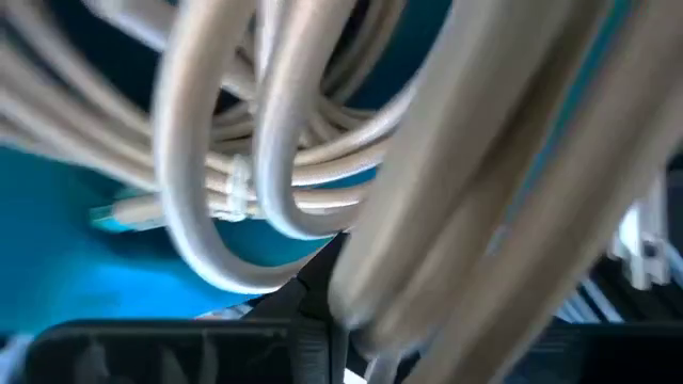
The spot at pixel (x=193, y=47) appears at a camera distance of 7 cm.
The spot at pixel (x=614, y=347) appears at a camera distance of 4 cm.
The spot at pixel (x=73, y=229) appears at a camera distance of 14 cm.
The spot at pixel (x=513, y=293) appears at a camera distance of 6 cm.
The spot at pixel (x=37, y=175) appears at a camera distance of 13 cm.
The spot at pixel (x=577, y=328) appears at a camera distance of 4 cm.
